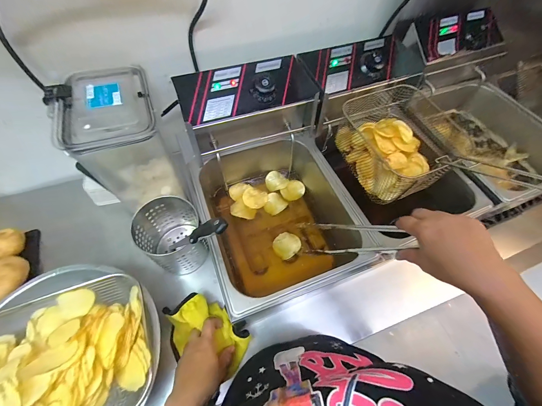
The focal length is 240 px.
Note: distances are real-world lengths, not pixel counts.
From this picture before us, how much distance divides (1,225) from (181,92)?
2.098 feet

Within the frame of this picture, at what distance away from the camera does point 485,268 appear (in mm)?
269

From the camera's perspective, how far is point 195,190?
18.53 inches

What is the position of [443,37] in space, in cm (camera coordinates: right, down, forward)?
(39.8, -38.1, 56.4)

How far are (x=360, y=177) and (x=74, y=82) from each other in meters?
0.530

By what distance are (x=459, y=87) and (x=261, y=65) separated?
58.1 cm

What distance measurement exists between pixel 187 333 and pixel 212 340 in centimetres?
6.2

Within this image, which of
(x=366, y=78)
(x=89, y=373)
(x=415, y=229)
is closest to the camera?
(x=415, y=229)

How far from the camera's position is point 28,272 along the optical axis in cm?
49.4

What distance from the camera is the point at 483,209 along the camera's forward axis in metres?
0.471

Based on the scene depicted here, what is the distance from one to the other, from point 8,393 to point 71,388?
0.069 metres

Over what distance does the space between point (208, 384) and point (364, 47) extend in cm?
69.2

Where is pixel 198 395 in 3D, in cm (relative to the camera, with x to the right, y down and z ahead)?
(-10.5, 27.7, 35.2)

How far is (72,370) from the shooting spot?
34.6 centimetres

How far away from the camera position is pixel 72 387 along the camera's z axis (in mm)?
341

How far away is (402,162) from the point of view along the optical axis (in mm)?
483

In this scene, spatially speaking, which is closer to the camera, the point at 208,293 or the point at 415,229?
the point at 415,229

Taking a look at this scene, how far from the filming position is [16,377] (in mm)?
323

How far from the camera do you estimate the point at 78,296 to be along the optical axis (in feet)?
1.344

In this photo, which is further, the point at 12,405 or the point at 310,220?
the point at 310,220

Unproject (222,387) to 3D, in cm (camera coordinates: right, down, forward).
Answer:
(-8.2, 31.6, 41.8)

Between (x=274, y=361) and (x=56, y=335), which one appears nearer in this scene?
(x=274, y=361)

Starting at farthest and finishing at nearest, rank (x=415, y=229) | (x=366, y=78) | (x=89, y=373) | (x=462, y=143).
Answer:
1. (x=462, y=143)
2. (x=366, y=78)
3. (x=89, y=373)
4. (x=415, y=229)
